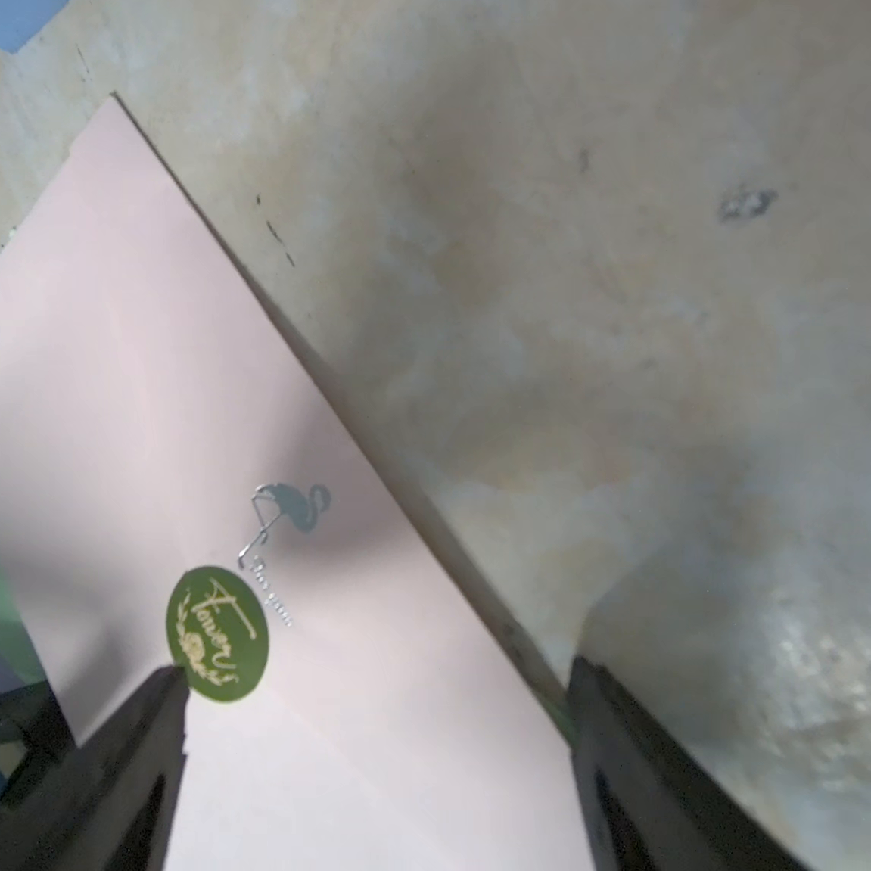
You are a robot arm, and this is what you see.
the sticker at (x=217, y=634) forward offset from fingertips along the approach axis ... 3.1cm
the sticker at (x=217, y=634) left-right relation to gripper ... left
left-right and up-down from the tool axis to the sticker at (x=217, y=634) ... 3.8cm left / 2.1cm down
